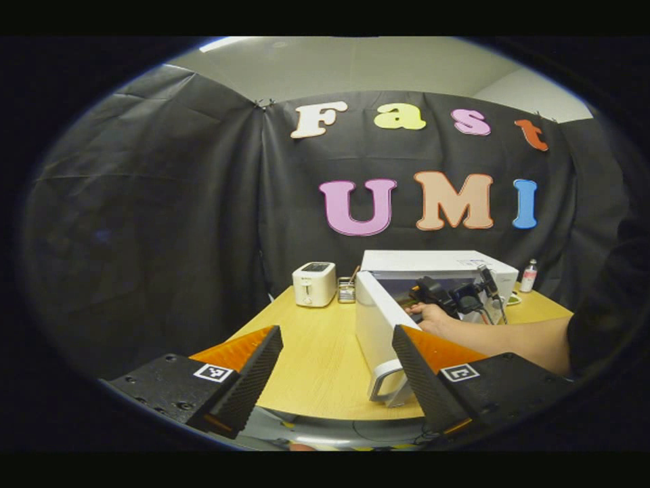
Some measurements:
Distance to point 309,303 exceeds distance to the wooden tabletop at 312,339 by how much? I need it in centimeters. No need to be exact. Leave out the unit. 17
What's the depth to the toaster at 314,283? I need it in centimeters. No need to be exact. Leave out the unit. 72
How far from the camera would you say point 212,180 is? I need it in centimeters. No need to be exact. Leave out the unit. 73
is point 342,202 behind point 319,314 depth-wise yes
How far off is point 468,191 from whoever took this picture? I need it in centimeters. No need to be exact. Leave out the unit. 73
What is the distance between the camera and point 200,145? I need it in centimeters. No need to be exact. Leave out the unit. 65
I'd like the distance from the camera to point 302,221. I need it in centimeters. No need to be exact. Leave out the unit. 91
Not the pixel distance, the real one: how far is the wooden tabletop at 312,339 from the toaster at 314,283? I need it in centimeters. No need to be exact. Leave out the unit. 22
